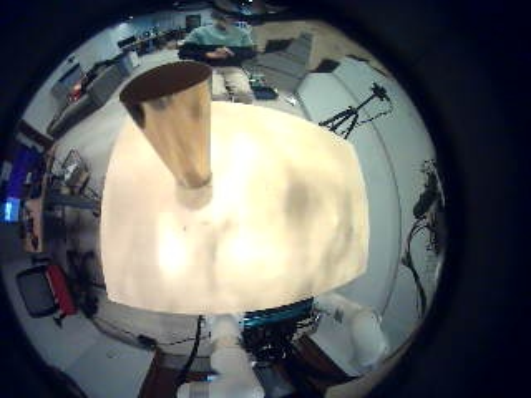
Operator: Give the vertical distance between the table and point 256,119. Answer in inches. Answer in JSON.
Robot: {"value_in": 0.0}
